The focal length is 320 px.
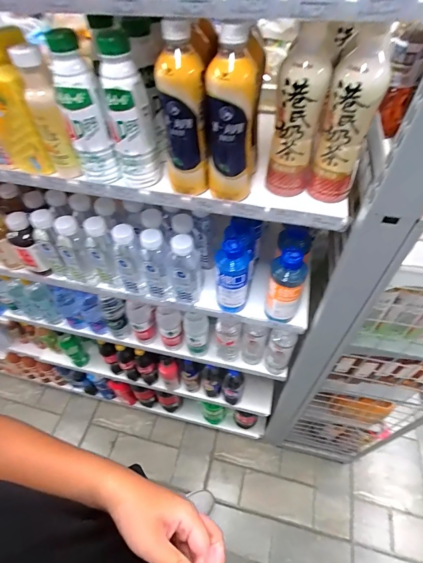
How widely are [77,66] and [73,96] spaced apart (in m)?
0.04

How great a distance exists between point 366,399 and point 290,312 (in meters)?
0.43

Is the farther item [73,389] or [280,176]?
[73,389]

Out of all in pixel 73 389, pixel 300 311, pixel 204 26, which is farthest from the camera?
pixel 73 389

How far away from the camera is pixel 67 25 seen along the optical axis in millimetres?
400

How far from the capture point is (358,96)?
0.37 m

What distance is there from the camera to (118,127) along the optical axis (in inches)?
17.68

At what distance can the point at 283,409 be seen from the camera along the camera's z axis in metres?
1.07

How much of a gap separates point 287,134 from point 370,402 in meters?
0.77

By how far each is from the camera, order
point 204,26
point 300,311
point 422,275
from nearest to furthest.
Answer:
point 204,26 → point 422,275 → point 300,311

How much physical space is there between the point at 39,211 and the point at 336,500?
1531mm

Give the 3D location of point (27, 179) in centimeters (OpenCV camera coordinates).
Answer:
(-31.7, -17.6, 54.9)

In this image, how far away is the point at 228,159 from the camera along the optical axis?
441mm

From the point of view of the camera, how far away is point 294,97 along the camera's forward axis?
38.6 centimetres

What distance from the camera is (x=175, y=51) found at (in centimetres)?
37.0

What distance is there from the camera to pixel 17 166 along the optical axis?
561 millimetres

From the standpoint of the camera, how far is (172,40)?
1.200ft

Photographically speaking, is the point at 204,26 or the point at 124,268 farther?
the point at 124,268

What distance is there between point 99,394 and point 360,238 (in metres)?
1.45

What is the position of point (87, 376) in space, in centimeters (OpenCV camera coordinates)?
(-50.4, 38.7, 129.9)

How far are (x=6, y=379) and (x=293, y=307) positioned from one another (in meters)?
1.64

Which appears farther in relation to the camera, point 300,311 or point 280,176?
point 300,311

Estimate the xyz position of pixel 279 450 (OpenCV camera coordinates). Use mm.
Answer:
(313, 777, 1468)
